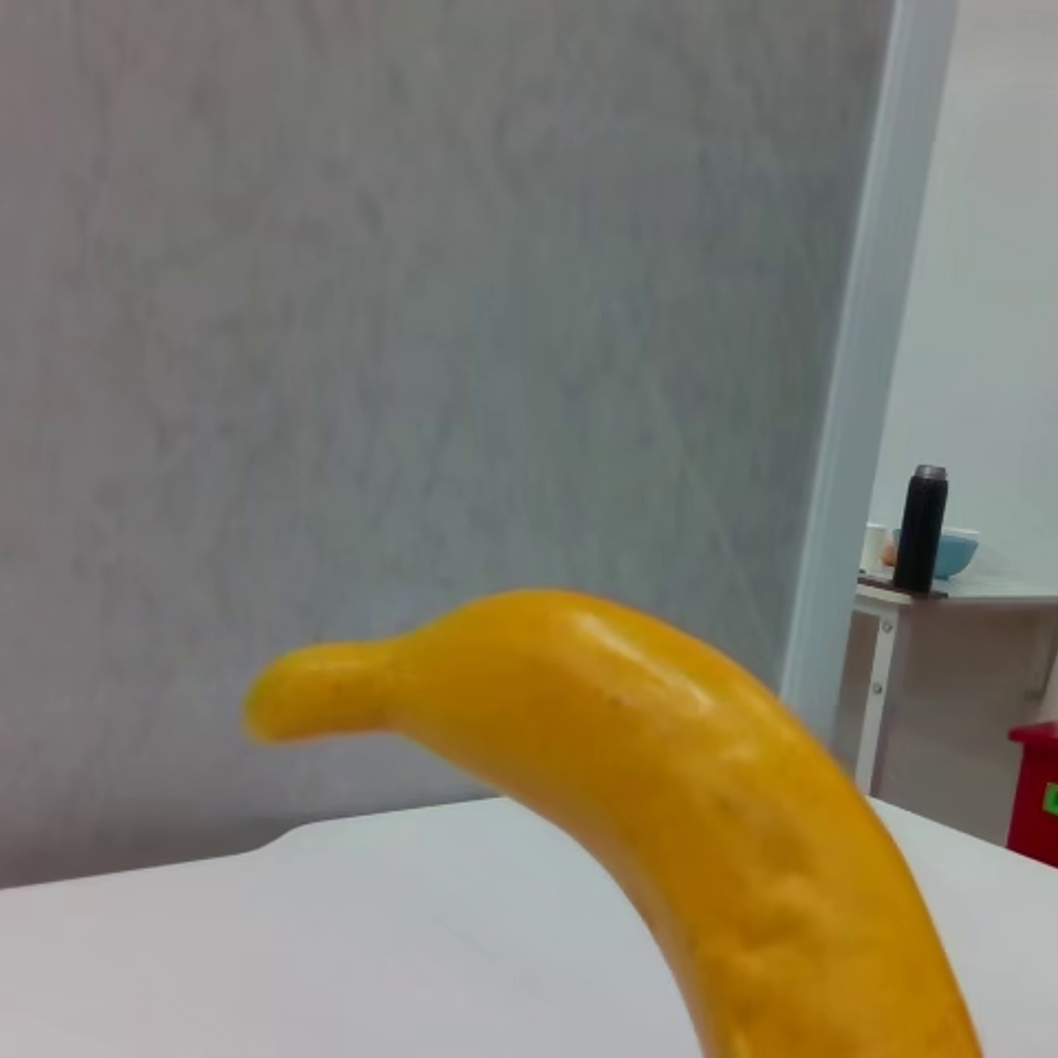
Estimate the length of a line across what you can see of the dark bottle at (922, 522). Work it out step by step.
Physical span ≈ 20.1 cm
Endpoints: (911, 591), (932, 465)
Span in pixels = √((932 - 911)² + (591 - 465)²) = 128 px
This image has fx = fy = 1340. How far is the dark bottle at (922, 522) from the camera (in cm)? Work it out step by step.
Depth = focal length × physical span / span in pixels = 1340 × 20.1 / 128 = 210.4 cm
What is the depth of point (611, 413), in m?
0.80
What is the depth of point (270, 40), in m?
0.61
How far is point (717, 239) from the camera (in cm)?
83.1
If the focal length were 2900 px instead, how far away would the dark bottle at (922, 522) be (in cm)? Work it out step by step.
Depth = focal length × physical span / span in pixels = 2900 × 20.1 / 128 = 455.4 cm
